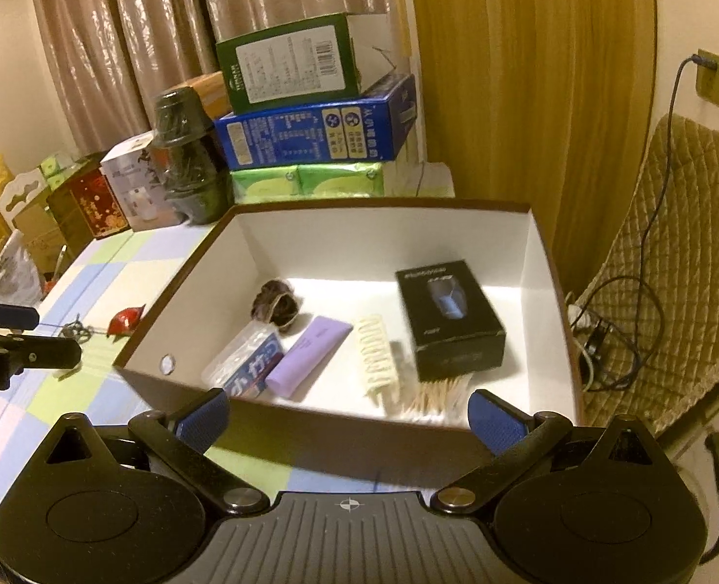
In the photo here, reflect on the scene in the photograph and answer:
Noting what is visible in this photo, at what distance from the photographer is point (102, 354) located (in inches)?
16.72

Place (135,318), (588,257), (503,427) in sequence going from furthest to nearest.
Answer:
1. (588,257)
2. (135,318)
3. (503,427)

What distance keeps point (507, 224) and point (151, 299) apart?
1.637ft

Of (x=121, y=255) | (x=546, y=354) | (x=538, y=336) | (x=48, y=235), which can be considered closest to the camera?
(x=546, y=354)

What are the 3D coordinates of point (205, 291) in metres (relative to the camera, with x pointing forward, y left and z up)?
(0.368, 0.164, 0.001)

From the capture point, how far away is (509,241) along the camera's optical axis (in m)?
0.365

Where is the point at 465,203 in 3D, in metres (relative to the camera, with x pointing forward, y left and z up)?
(0.350, -0.106, 0.089)

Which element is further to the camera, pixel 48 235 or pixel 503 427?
pixel 48 235

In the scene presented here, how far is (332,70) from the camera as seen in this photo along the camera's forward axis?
41.6 cm

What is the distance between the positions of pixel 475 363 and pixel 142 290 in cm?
50.4

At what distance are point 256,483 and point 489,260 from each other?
0.327 metres

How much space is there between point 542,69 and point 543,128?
0.124 m

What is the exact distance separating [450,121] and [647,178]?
404 millimetres

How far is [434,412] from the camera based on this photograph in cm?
28.5

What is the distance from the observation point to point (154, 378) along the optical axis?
23.0cm

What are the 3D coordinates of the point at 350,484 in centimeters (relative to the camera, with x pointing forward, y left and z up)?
(27.1, 0.6, -15.8)

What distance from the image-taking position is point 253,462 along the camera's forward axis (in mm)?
295

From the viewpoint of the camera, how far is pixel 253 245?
44.8 cm

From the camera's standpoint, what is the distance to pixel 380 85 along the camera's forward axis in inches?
19.37

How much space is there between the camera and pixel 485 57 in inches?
20.85

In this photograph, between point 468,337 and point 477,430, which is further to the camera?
point 468,337

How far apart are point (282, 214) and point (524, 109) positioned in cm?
51.2

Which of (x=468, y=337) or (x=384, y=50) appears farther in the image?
(x=384, y=50)
